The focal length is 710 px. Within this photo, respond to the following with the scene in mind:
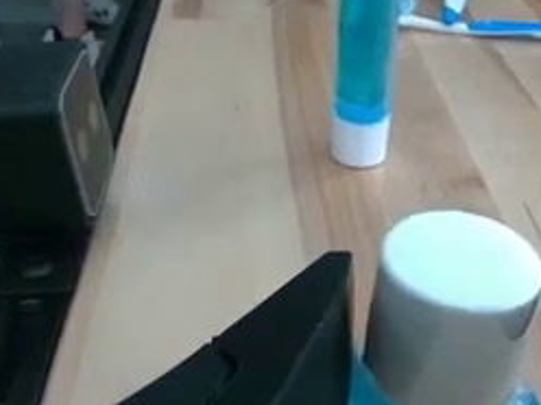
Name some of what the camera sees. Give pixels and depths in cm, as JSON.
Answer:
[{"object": "blue bottle", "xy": [450, 369], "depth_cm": 8.8}]

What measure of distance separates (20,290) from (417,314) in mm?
157

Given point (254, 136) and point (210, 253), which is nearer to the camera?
point (210, 253)

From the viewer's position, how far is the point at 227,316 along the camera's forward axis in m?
0.212

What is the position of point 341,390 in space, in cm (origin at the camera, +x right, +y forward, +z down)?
(1.0, 9.4, 2.5)

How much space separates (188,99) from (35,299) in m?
0.132

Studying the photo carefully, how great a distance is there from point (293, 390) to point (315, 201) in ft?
0.626

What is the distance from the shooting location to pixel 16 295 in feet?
0.713

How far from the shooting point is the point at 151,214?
0.830ft

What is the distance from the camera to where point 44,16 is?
2.230m

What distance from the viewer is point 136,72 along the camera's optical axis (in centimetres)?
34.5

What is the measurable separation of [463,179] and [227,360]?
0.706 ft

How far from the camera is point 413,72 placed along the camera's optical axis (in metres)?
0.351

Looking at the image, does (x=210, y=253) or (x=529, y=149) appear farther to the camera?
(x=529, y=149)

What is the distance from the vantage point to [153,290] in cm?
22.2

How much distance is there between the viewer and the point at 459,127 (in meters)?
0.305

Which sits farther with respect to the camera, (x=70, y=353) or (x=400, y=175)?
(x=400, y=175)

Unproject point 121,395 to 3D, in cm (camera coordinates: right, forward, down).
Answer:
(-3.6, 19.0, 4.8)
